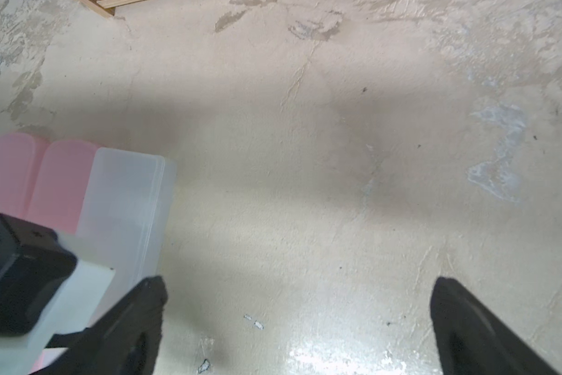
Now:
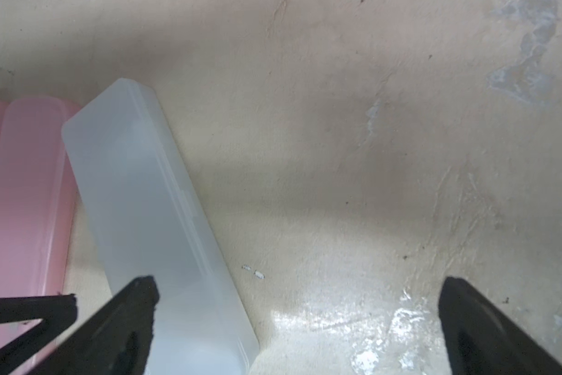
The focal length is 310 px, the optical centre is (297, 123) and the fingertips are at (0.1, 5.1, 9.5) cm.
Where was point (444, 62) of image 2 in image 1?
[430, 152]
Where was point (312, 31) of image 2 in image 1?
[320, 111]
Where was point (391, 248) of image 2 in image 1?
[377, 314]
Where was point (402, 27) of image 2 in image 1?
[396, 118]
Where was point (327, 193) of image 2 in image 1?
[324, 257]
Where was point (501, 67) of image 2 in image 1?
[478, 163]
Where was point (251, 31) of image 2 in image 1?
[268, 104]
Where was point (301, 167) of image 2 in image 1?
[302, 230]
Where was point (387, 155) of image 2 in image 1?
[378, 229]
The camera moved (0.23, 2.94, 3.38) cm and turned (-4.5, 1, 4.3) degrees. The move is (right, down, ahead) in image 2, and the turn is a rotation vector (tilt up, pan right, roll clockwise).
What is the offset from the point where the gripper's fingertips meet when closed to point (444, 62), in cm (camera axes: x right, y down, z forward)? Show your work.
Same point in image 1: (430, 152)
Lens distortion: small, but non-square pixels can throw off triangulation
Estimated depth ≈ 18.6 cm
Right of the camera ≈ 8.8 cm
Down from the camera ≈ -3.4 cm
From the fingertips = (right, down, depth) - fingertips = (8.8, -3.4, 18.6) - (0.1, 5.1, 9.5) = (8.7, -8.5, 9.1) cm
Between the fingers? no
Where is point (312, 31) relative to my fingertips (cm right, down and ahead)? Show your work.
Same point in image 1: (320, 111)
Lens distortion: small, but non-square pixels can throw off triangulation
Estimated depth ≈ 21.3 cm
Right of the camera ≈ 1.0 cm
Down from the camera ≈ -5.9 cm
From the fingertips = (right, down, depth) - fingertips = (1.0, -5.9, 21.3) - (0.1, 5.1, 9.5) = (0.9, -11.0, 11.8) cm
Between the fingers? no
